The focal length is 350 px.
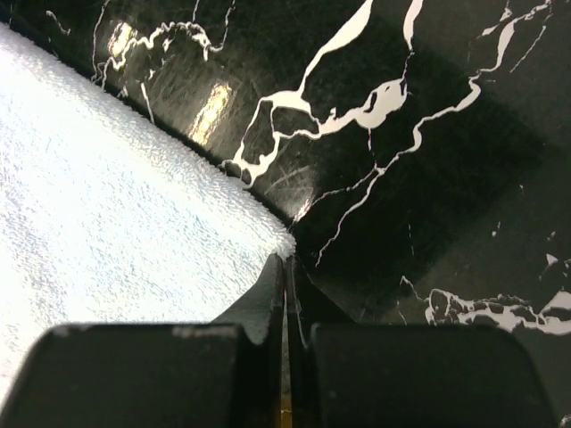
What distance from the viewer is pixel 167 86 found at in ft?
0.476

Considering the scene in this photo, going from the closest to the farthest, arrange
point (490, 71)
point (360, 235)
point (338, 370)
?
point (338, 370)
point (490, 71)
point (360, 235)

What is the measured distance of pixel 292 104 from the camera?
13.5 cm

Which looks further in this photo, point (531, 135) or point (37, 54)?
point (37, 54)

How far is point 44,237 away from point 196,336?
18.5 centimetres

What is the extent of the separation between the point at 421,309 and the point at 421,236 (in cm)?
3.2

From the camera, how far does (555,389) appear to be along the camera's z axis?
0.465 feet

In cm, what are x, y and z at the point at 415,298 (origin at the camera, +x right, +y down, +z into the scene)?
(5.3, 3.4, 14.5)

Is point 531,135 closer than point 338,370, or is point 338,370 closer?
point 338,370

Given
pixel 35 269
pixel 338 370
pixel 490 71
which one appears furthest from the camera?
pixel 35 269

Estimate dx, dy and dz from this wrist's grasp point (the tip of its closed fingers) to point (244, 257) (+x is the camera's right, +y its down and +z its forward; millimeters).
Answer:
(-17, -2, 2)

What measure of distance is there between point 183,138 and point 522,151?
0.131m

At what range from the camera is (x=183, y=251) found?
0.158 metres

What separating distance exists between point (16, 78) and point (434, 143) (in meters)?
0.179

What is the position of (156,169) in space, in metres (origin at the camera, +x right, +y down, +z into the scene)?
(-0.057, -0.021, 0.149)

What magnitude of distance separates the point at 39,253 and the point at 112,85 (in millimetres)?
98

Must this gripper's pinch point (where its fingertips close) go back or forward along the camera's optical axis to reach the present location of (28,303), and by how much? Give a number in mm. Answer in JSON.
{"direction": "forward", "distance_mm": 42}

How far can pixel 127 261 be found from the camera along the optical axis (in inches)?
6.61

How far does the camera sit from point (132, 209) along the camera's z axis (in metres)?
0.159

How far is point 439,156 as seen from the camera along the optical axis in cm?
12.8

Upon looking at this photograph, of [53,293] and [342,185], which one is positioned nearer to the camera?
[342,185]

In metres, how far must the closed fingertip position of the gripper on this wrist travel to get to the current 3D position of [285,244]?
0.009

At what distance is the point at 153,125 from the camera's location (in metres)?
0.151

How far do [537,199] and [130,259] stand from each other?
0.567 feet

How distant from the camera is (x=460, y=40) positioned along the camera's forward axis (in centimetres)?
11.6

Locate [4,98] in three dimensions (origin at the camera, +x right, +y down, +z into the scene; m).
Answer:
(-0.130, -0.054, 0.157)

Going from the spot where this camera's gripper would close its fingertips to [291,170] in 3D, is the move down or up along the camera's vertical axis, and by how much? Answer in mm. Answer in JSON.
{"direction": "up", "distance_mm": 39}
